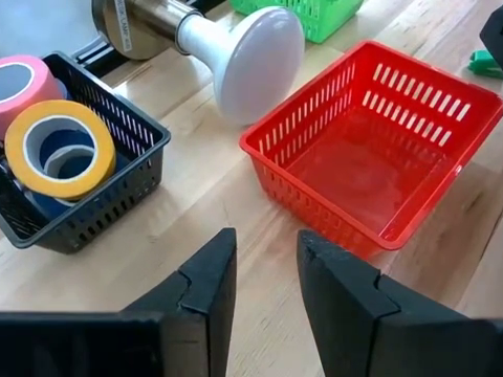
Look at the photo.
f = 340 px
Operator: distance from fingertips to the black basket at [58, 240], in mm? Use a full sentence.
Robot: The distance separating the black basket at [58, 240] from the fingertips is 158 millimeters.
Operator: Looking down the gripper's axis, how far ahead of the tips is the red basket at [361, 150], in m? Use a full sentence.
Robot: Moving straight along its axis, the tool tip reaches the level of the red basket at [361, 150] after 0.182 meters.
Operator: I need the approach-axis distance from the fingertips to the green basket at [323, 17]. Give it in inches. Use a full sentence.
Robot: The forward offset of the green basket at [323, 17] from the gripper's fingertips along the gripper's pointing direction is 11.3 inches.
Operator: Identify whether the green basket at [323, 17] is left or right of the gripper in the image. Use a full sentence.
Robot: The green basket at [323, 17] is positioned to the gripper's right.
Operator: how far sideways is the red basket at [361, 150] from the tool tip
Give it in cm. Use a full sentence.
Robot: For the fingers to line up with the red basket at [361, 150], the hand should shift 9.3 centimeters right.
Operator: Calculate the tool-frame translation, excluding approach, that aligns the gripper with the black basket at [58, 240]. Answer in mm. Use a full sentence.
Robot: To line the gripper up with the black basket at [58, 240] in its own frame, it should move 121 millimeters left and 45 millimeters down.
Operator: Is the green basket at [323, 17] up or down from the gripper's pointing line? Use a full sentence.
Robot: To aim directly at the green basket at [323, 17], the end effector must shift, in its own frame, up.
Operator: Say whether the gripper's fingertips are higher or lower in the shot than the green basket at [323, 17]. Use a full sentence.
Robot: In the shot, the gripper's fingertips appear lower than the green basket at [323, 17].
